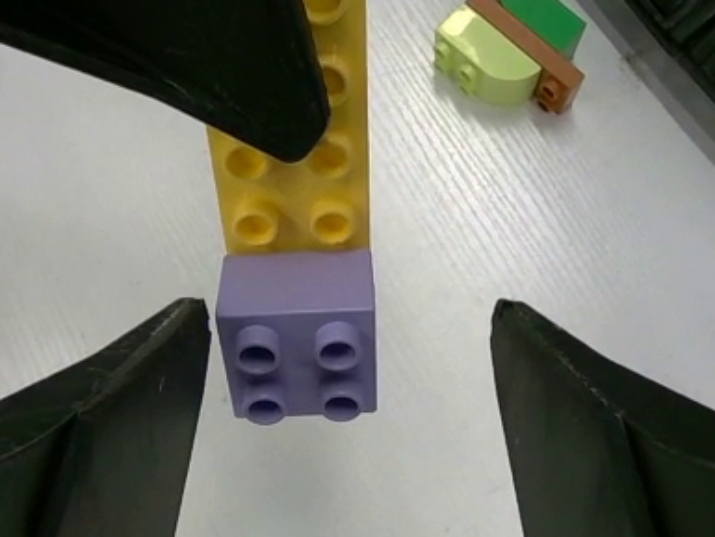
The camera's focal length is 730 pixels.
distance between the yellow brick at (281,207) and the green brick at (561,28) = 0.221 metres
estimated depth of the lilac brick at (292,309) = 0.138 metres
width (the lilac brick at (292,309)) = 0.030 metres
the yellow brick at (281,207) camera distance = 0.148 metres
